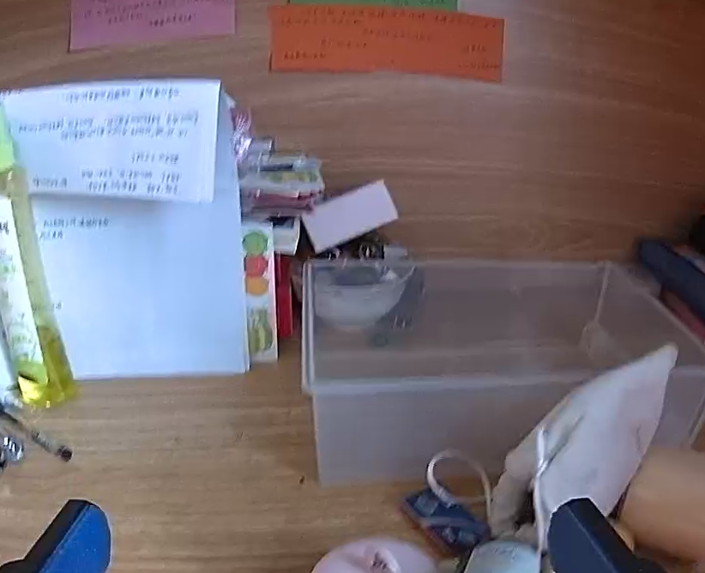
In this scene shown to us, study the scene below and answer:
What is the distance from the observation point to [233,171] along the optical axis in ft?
1.068

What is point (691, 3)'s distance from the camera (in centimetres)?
42.9

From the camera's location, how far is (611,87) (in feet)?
1.537

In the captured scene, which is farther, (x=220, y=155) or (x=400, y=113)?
(x=400, y=113)

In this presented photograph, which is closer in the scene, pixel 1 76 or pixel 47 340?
pixel 47 340

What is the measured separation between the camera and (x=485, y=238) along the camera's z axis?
52.0 centimetres

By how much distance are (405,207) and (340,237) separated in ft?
0.339

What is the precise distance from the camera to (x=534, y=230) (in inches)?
20.59

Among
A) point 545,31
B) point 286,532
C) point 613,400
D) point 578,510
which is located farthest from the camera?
point 545,31

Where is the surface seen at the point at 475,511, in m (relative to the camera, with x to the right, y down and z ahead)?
(0.069, 0.122, 0.266)

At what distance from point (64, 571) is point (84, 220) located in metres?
0.310

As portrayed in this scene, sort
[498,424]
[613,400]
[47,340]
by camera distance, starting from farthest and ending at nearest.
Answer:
[47,340], [498,424], [613,400]

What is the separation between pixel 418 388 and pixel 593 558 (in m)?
0.174

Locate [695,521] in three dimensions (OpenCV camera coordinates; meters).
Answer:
(0.170, 0.107, 0.198)

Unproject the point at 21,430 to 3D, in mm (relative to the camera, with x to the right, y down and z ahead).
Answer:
(-229, 93, 303)

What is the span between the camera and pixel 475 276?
40.4 cm

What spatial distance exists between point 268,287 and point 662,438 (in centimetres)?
29.8

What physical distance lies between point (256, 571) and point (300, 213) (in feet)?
0.812

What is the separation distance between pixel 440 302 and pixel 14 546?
1.134 ft

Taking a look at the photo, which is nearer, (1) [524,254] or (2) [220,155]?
(2) [220,155]

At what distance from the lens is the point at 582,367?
0.403 metres

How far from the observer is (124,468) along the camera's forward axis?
0.937 feet

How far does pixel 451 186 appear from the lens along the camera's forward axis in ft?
1.621
